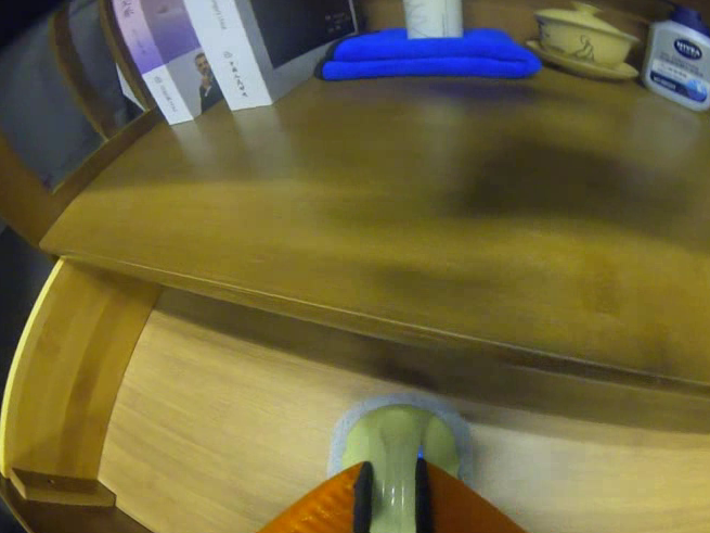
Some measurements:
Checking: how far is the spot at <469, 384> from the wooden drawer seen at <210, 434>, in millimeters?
170

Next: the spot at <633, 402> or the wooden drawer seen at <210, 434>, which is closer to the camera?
spot at <633, 402>

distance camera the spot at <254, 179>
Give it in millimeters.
139

